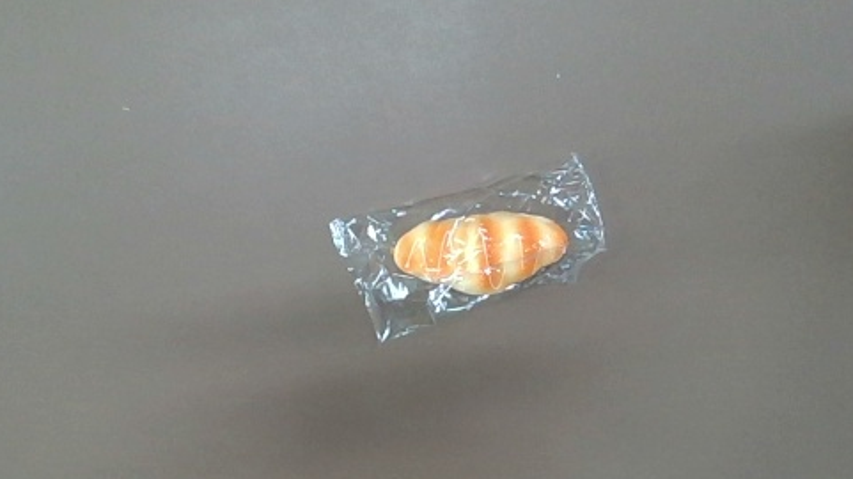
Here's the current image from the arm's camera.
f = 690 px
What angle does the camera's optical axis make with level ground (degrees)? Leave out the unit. 82
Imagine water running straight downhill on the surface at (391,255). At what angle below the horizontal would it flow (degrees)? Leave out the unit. 12
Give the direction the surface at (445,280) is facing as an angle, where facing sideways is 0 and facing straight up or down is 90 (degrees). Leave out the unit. 64
